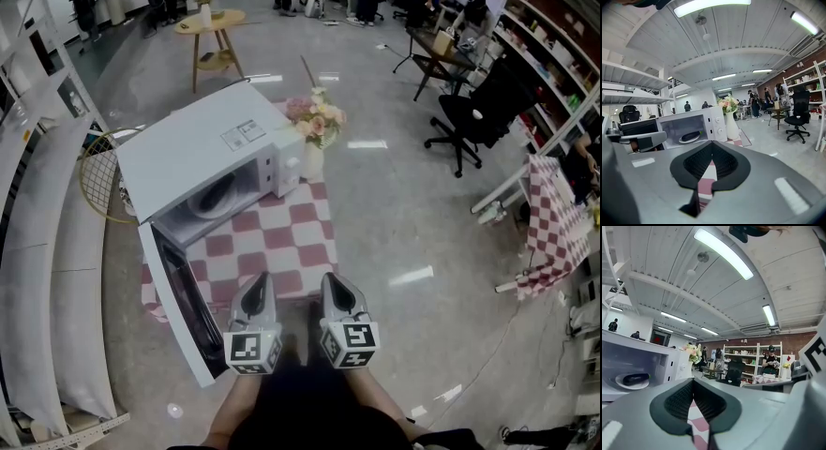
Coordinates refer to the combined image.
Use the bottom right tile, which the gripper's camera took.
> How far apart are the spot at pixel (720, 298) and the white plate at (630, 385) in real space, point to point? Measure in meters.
2.688 m
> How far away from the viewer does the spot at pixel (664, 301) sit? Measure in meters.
2.438 m
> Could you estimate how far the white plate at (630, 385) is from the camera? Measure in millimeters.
141 mm
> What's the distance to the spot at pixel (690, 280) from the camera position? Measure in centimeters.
167.6 cm
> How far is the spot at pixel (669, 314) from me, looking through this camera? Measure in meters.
2.683 m
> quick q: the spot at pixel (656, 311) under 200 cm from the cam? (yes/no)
No
